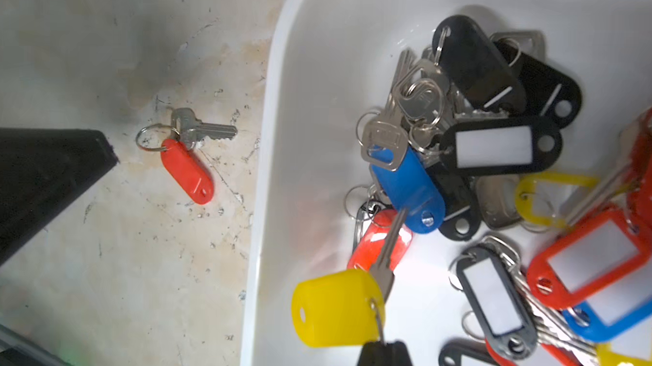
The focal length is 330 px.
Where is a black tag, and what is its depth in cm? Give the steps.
Location: (484, 77)
Edges: (441, 23), (515, 114)
Apparent size = √((515 − 441)² + (114 − 23)²) = 117 px
Actual size ≈ 4.7 cm
Distance = focal length × actual size ÷ apparent size = 330 × 4.7 ÷ 117 = 13.3 cm
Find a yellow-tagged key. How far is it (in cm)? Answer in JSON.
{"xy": [629, 356], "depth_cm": 13.3}
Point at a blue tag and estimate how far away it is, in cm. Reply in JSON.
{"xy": [646, 291], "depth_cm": 12.3}
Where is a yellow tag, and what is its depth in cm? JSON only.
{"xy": [530, 196], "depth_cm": 14.2}
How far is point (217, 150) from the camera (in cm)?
20.3
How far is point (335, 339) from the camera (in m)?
0.103
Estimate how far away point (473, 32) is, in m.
0.130
